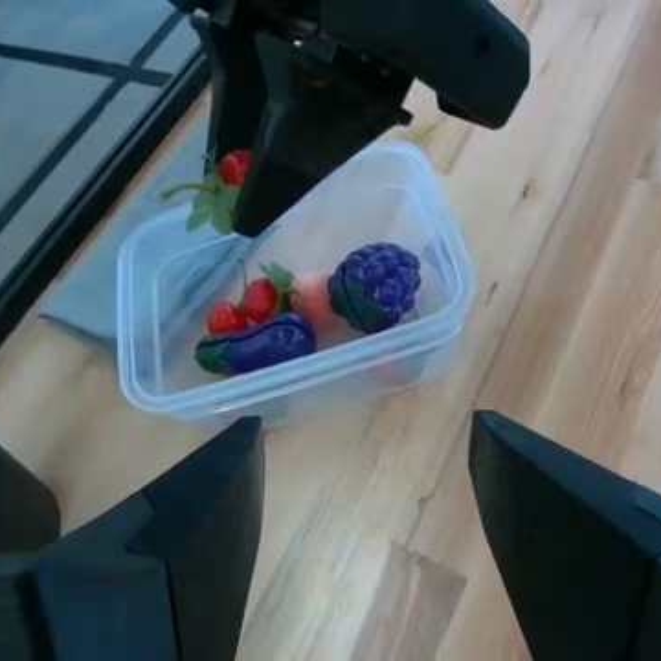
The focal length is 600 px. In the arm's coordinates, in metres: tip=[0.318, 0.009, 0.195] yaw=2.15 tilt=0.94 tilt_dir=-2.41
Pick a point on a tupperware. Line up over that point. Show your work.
Tupperware: pixel (403, 351)
Spot straight below the gripper: (423, 611)
Error right in the image ≈ 0.006 m, after correcting for the viewing angle (in raw pixels, the point is left of the landing spot)
Error up in the image ≈ 0.094 m
Image right, in the arm's axes = (cos(yaw), sin(yaw)) = (cos(2.15), sin(2.15)) = (-0.547, 0.837)
Image up, in the arm's axes = (-sin(yaw), cos(yaw)) = (-0.837, -0.547)
Move = error right * image right + error up * image up = 0.006 * (-0.547, 0.837) + 0.094 * (-0.837, -0.547) = (-0.082, -0.046) m
New position = tip + move = (0.318, 0.009) + (-0.082, -0.046) = (0.236, -0.037) m
Distance to move = sqrt((-0.082)^2 + (-0.046)^2) = 0.094 m
Lined up already (within 0.02 m)? 0.094 >= 0.02, so no
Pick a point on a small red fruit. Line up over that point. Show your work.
Small red fruit: pixel (226, 320)
Spot straight below the gripper: (423, 611)
Error right in the image ≈ -0.101 m
Error up in the image ≈ 0.164 m
Image right, in the arm's axes = (cos(yaw), sin(yaw)) = (cos(2.15), sin(2.15)) = (-0.547, 0.837)
Image up, in the arm's axes = (-sin(yaw), cos(yaw)) = (-0.837, -0.547)
Move = error right * image right + error up * image up = -0.101 * (-0.547, 0.837) + 0.164 * (-0.837, -0.547) = (-0.082, -0.174) m
New position = tip + move = (0.318, 0.009) + (-0.082, -0.174) = (0.236, -0.165) m
Distance to move = sqrt((-0.082)^2 + (-0.174)^2) = 0.192 m
Lined up already (within 0.02 m)? 0.192 >= 0.02, so no
